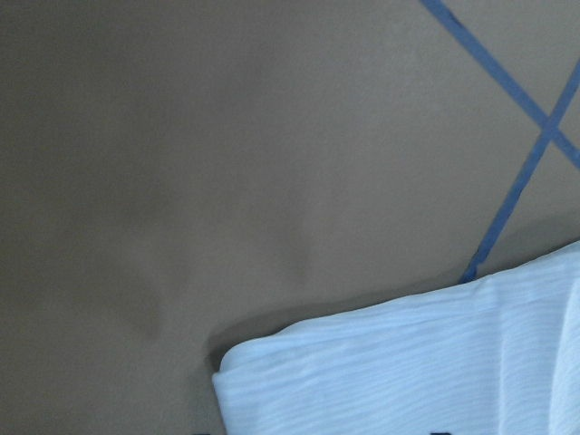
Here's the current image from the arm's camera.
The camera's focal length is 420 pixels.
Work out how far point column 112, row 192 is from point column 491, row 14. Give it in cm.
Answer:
21.2
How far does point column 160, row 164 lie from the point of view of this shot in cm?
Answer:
18.0
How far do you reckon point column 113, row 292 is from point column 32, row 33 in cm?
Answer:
10.6
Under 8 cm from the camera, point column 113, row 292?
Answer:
No
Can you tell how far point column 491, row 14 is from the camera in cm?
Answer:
22.4
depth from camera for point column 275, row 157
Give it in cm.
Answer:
19.6
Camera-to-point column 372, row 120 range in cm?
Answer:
21.1
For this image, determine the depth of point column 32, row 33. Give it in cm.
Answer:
15.8
